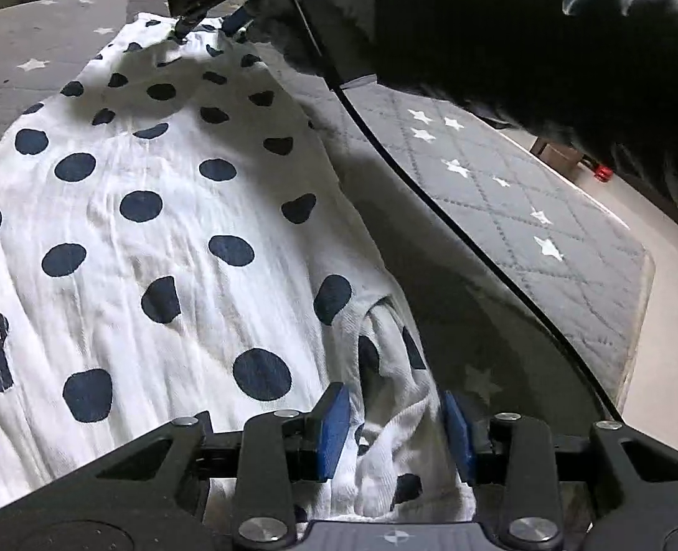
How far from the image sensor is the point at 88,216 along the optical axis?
0.644 feet

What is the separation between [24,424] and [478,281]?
225 millimetres

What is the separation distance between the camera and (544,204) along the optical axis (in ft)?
1.122

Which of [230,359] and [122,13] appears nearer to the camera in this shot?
[230,359]

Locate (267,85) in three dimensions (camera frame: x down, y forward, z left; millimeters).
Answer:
(-142, 327, 57)

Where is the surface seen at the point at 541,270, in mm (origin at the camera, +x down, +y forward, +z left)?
(-4, 274, -128)

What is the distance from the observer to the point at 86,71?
28.1cm

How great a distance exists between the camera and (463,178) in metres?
0.325

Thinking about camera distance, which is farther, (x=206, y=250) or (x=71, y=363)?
(x=206, y=250)

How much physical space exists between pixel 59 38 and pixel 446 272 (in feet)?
1.309

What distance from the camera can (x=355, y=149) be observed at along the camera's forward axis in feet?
1.013

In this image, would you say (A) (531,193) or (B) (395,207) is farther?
(A) (531,193)

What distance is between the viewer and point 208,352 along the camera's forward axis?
0.549ft

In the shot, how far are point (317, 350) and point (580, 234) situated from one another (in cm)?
25.5

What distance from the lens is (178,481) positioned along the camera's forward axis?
2.85 inches

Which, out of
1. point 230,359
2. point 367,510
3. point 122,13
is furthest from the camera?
point 122,13

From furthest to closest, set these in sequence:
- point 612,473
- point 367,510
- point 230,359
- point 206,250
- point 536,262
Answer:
point 536,262, point 206,250, point 230,359, point 367,510, point 612,473

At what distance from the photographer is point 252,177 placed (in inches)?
9.80

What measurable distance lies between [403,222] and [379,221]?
0.61 inches

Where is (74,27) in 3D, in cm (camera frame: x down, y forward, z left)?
(-24.2, 35.4, 27.0)

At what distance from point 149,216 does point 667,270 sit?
2545 mm

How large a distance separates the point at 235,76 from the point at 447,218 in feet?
0.658

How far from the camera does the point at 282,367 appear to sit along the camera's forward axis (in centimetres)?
17.0
